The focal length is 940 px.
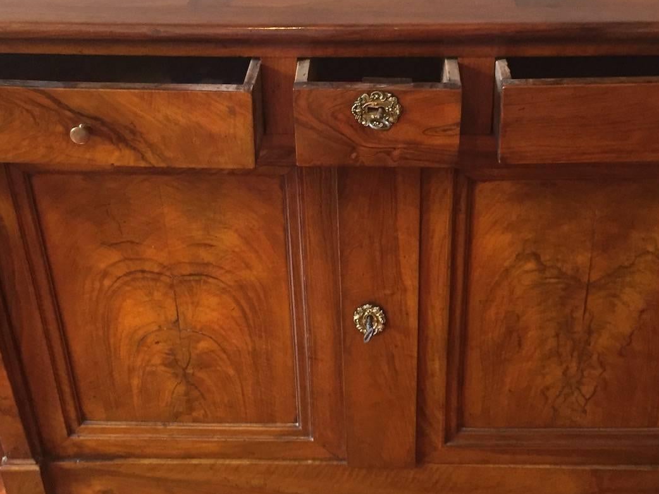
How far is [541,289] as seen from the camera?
1163 millimetres

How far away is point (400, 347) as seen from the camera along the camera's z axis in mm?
1204

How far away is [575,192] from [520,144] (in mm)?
151

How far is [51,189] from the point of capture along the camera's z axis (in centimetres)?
113

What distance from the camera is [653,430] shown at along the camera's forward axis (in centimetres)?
129

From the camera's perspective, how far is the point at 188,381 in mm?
1290

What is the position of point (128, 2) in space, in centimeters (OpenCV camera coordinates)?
(-22, -27, 102)

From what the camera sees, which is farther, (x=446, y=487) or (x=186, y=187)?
(x=446, y=487)

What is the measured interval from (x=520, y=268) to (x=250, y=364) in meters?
0.38

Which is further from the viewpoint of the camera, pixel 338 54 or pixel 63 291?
pixel 63 291

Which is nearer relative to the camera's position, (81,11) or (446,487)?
(81,11)

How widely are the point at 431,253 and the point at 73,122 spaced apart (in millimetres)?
436

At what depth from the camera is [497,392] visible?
126 cm

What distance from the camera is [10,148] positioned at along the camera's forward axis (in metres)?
1.03

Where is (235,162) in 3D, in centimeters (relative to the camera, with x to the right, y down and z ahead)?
(-10, -9, 100)

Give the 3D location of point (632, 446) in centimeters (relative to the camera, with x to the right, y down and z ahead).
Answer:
(42, 28, 130)

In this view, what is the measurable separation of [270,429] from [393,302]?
11.3 inches

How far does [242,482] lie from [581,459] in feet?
1.57

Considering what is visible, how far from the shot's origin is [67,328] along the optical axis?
1252 mm

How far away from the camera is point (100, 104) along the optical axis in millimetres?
980

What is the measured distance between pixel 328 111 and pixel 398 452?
56 cm
